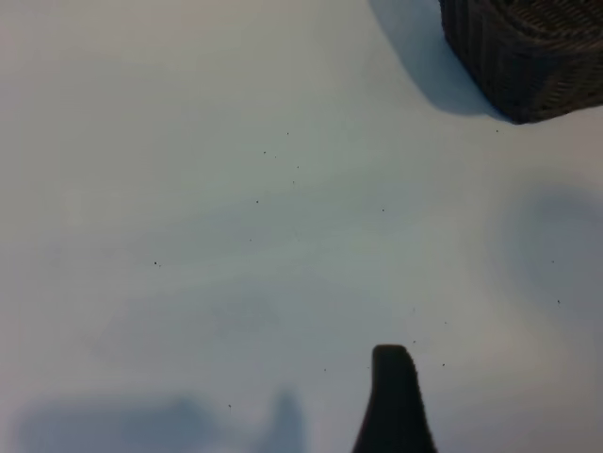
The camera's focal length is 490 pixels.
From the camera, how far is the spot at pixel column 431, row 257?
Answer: 0.32 m
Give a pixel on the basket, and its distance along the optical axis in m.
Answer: column 528, row 57, 0.31 m
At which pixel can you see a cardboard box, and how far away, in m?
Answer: I don't see any cardboard box in this image.
